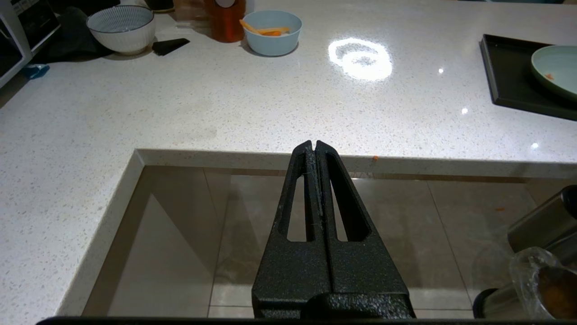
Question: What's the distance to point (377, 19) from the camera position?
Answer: 72.1cm

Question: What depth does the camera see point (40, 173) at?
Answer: 37.2cm

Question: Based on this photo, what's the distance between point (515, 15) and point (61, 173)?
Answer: 106.4cm

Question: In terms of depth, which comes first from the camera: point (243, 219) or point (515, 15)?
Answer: Point (515, 15)

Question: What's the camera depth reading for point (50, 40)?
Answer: 53.3cm

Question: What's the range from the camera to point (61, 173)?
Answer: 37.2cm

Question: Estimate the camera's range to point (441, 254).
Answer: 126.5cm

